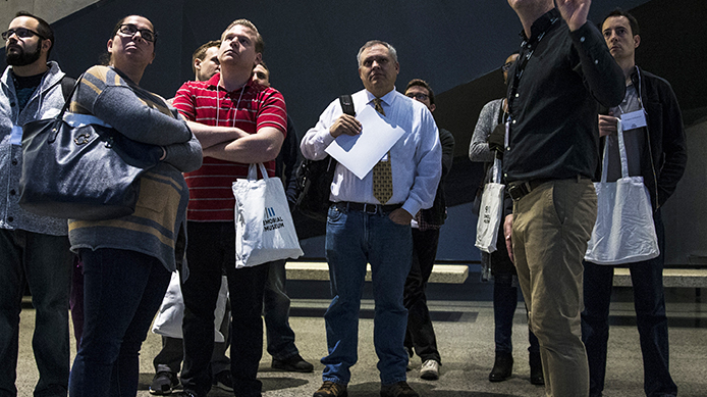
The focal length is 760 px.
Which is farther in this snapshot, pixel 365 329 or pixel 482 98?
pixel 482 98

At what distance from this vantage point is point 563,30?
2.27 metres

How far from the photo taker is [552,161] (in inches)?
86.1

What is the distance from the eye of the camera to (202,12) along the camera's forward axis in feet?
24.2

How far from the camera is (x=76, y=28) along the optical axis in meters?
7.42

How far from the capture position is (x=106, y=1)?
7372 mm

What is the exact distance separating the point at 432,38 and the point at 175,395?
14.8 ft

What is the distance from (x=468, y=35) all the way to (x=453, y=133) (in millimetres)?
957

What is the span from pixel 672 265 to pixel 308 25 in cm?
437

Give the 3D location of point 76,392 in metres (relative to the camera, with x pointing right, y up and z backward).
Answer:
(-0.74, -0.51, -2.01)

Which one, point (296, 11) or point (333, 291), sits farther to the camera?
point (296, 11)

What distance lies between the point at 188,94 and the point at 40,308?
1.01 m

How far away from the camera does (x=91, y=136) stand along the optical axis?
1989 millimetres

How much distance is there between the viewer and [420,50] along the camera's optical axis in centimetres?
699

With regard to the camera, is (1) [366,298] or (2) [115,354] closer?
(2) [115,354]

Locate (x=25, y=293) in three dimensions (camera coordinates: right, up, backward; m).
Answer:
(-3.43, -0.99, -7.93)

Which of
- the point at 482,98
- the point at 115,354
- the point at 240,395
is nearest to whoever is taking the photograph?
the point at 115,354

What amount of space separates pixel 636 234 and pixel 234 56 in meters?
1.65

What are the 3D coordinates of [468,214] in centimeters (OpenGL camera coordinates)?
(122, -17, -808)

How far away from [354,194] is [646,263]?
121 centimetres

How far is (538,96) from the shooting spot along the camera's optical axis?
7.36 ft

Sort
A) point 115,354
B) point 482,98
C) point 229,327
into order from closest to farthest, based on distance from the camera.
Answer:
1. point 115,354
2. point 229,327
3. point 482,98

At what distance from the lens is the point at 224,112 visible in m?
2.89
